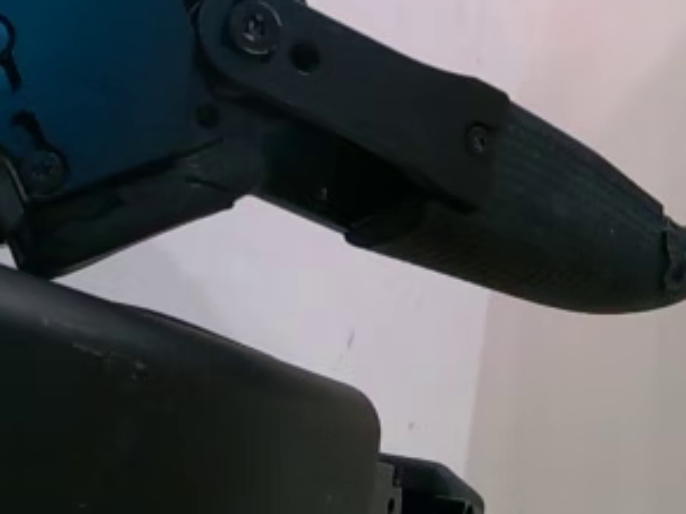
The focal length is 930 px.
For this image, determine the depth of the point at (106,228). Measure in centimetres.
~8.2 centimetres
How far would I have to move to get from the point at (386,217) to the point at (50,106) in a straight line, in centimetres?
~3.6 centimetres
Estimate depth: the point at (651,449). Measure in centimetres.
~46.6 centimetres
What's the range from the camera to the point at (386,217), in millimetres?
~96 millimetres
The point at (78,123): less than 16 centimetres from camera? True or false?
true
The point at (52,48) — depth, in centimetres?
~7.6 centimetres
